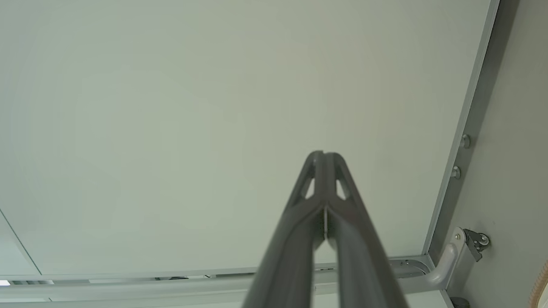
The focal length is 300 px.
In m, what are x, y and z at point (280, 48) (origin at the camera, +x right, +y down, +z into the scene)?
(0.015, -0.217, 0.607)

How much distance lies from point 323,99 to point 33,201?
0.769m

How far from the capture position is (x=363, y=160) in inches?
29.03

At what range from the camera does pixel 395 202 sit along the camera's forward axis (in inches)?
31.67

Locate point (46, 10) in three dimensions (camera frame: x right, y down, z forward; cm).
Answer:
(-42.5, -26.9, 58.3)

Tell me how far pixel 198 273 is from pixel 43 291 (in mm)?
391

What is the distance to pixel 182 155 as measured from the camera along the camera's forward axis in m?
0.743

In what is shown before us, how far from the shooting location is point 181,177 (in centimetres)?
77.6

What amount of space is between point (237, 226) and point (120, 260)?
0.367 metres

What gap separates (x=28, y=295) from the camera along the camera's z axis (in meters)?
0.854

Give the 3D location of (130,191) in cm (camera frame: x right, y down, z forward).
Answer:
(-35.3, 9.1, 79.8)

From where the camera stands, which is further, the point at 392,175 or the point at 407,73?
the point at 392,175

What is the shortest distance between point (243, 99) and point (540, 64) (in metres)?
0.609

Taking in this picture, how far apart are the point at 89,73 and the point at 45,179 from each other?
0.315 m

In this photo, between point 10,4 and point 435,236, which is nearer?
point 10,4

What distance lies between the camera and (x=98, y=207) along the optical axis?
2.718 ft

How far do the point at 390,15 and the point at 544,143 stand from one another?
392 mm

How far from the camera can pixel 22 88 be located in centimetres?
66.1

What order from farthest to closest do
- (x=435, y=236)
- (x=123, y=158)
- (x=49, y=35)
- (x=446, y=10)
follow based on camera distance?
(x=435, y=236) > (x=123, y=158) > (x=49, y=35) > (x=446, y=10)

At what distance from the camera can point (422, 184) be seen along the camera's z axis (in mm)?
769

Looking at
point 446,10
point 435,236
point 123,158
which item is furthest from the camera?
point 435,236

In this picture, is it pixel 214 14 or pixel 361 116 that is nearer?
pixel 214 14

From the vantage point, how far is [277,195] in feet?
2.632
